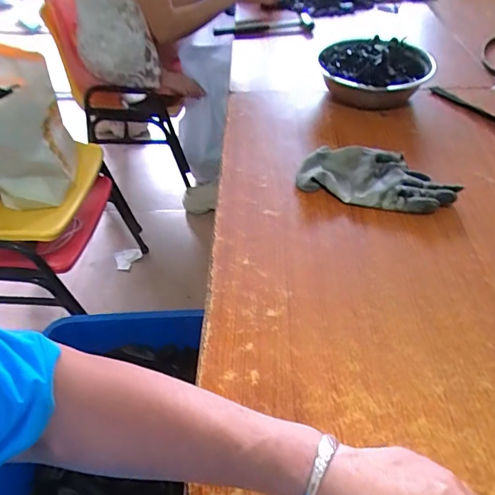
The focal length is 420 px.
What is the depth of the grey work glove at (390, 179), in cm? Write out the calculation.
Endpoints: (299, 166), (460, 192)
Actual size ≈ 22.3 cm
Size in the image = √((460 - 299)² + (192 - 166)²) = 163 px
Depth = focal length × actual size / size in the image = 420 × 22.3 / 163 = 57.5 cm
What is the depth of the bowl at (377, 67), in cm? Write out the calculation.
Endpoints: (321, 70), (436, 70)
Actual size ≈ 20.7 cm
Size in the image = 436 - 321 = 115 px
Depth = focal length × actual size / size in the image = 420 × 20.7 / 115 = 75.6 cm
